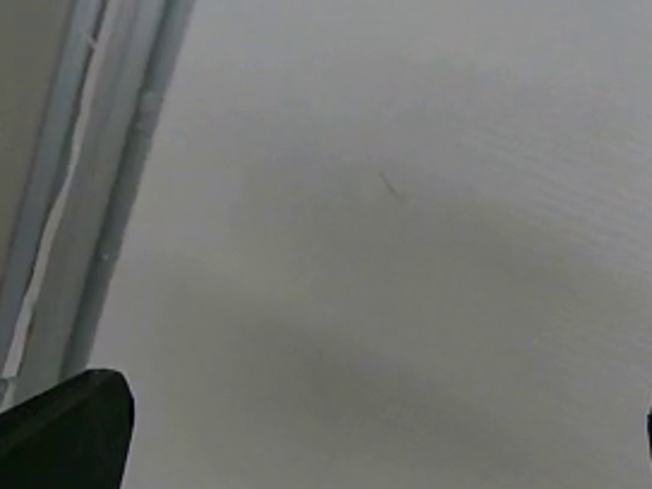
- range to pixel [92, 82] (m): 0.36
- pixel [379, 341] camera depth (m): 0.35
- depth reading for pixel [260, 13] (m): 0.33
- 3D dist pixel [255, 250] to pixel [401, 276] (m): 0.06
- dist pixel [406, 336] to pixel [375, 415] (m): 0.03
